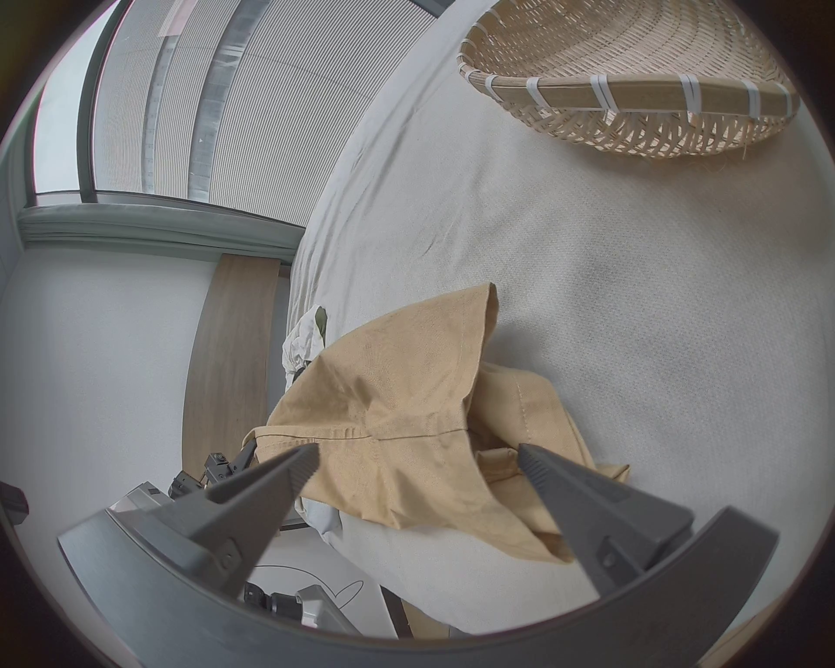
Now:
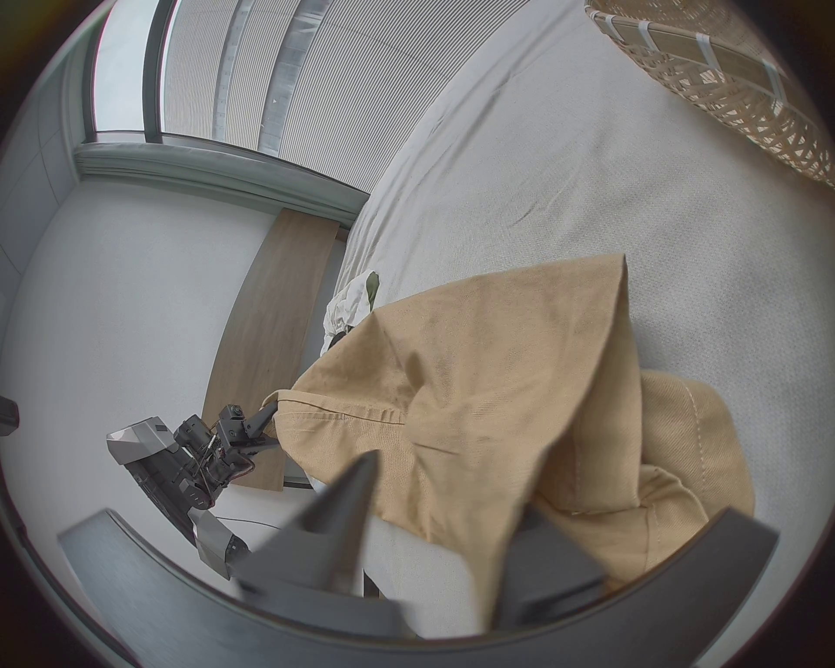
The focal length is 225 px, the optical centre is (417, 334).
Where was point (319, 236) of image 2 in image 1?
[262, 276]
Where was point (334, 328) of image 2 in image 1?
[293, 366]
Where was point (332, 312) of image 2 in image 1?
[289, 350]
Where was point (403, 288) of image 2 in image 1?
[348, 318]
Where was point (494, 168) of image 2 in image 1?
[404, 206]
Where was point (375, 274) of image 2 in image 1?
[322, 309]
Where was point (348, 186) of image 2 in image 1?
[283, 223]
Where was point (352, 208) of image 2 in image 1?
[290, 244]
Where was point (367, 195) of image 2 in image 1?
[302, 229]
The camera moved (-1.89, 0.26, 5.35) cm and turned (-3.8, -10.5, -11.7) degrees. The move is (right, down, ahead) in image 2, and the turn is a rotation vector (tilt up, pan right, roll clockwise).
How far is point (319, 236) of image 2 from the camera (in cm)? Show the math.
Match in image 1: (262, 276)
Lens distortion: too large to triangulate
Depth ≈ 123.9 cm
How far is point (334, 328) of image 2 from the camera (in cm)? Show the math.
Match in image 1: (293, 366)
Lens distortion: too large to triangulate
Depth ≈ 63.7 cm
